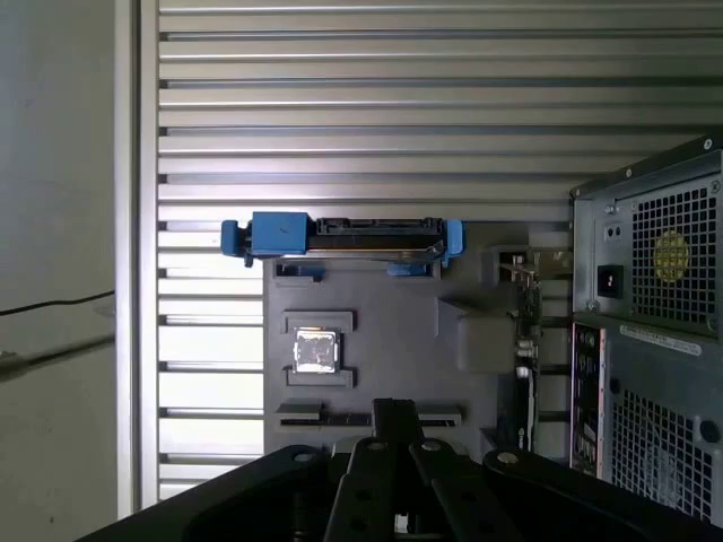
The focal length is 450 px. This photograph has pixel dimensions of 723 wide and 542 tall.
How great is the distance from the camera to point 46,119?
1.216 metres

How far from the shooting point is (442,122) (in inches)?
14.49

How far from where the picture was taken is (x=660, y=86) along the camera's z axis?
36.1 cm

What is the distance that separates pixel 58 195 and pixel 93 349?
0.438 meters

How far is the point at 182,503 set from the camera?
0.286 feet

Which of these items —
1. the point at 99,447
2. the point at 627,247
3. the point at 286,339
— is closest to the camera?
the point at 627,247

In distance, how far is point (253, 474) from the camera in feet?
0.322

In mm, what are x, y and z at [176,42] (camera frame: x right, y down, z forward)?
(-156, -197, 373)

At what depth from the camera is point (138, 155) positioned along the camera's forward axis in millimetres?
378

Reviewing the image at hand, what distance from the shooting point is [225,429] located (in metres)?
0.376

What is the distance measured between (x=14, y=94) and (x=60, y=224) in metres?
0.378

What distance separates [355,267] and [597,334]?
0.184 metres

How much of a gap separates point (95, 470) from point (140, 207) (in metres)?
1.147

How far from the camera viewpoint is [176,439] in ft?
1.238

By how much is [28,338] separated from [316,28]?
1.278 meters

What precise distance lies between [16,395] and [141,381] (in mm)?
1145

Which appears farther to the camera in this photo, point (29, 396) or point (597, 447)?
point (29, 396)

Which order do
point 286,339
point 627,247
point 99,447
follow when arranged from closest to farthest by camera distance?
point 627,247 → point 286,339 → point 99,447

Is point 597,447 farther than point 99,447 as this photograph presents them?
No

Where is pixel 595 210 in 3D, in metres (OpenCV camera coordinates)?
(0.183, -0.051, 0.348)

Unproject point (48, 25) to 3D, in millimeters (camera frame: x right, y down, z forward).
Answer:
(-857, -683, 1206)

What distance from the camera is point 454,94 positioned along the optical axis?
14.45 inches
